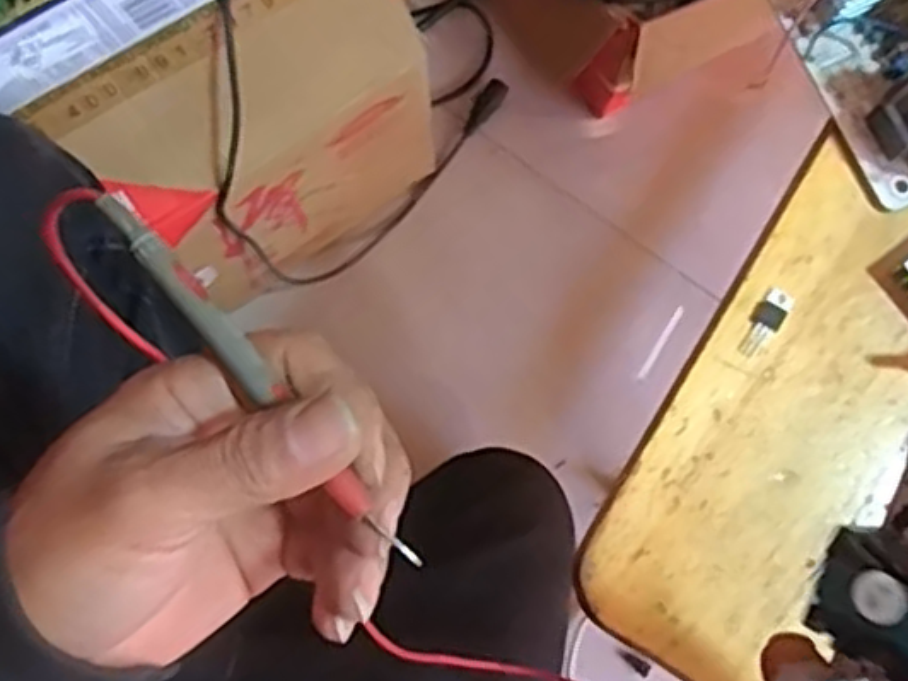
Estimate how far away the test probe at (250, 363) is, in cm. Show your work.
Endpoints: (122, 202), (391, 545)
True span: about 12.8 cm
Span in pixels = sqrt((391 - 122)^2 + (545 - 202)^2) = 436 px
Focal length: about 1020 px
Distance = focal length * true span / span in pixels = 1020 * 12.8 / 436 = 29.9 cm
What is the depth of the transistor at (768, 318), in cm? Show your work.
Endpoints: (782, 290), (743, 356)
True span: about 3.0 cm
Span in pixels = sqrt((782 - 743)^2 + (356 - 290)^2) = 77 px
Distance = focal length * true span / span in pixels = 1020 * 3.0 / 77 = 39.7 cm
